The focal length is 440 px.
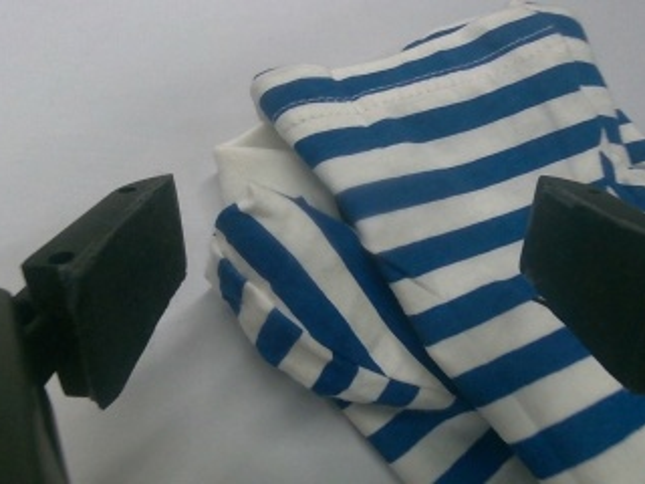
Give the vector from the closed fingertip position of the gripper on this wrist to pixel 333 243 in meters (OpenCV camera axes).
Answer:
(-0.002, 0.005, 0.001)

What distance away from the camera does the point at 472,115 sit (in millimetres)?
131

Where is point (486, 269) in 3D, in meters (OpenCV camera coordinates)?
(0.046, 0.008, 0.121)

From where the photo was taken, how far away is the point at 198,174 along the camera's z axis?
0.488 feet

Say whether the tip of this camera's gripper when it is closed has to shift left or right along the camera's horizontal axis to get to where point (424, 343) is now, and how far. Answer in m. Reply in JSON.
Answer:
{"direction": "right", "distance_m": 0.020}

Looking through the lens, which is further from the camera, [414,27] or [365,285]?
[414,27]

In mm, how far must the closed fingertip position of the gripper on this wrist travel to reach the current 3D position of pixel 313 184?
21

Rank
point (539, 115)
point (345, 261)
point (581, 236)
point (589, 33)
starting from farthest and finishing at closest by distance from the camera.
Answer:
point (589, 33), point (539, 115), point (345, 261), point (581, 236)

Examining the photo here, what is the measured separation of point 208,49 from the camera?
0.173 meters

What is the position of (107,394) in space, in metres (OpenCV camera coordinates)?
(-0.037, 0.026, 0.075)

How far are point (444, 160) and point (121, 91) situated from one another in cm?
11.6

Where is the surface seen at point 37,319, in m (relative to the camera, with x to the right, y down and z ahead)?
(-0.044, 0.012, 0.067)

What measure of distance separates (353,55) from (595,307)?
0.146 metres

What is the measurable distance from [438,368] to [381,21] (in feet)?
0.516

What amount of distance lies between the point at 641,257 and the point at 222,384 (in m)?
0.102

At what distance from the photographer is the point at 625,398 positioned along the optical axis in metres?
0.105

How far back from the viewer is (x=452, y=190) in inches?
4.95

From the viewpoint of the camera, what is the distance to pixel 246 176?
13.0 centimetres

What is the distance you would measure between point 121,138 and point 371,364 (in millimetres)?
112

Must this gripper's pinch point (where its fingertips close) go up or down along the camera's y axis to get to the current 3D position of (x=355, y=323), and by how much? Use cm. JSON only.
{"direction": "down", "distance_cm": 2.5}

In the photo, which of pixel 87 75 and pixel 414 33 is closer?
pixel 87 75

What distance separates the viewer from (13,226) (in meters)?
0.130

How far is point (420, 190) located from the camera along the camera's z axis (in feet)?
0.397

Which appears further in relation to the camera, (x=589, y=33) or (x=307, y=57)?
(x=589, y=33)

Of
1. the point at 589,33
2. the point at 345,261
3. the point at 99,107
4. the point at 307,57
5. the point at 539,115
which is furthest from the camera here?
the point at 589,33

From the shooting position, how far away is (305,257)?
104 mm
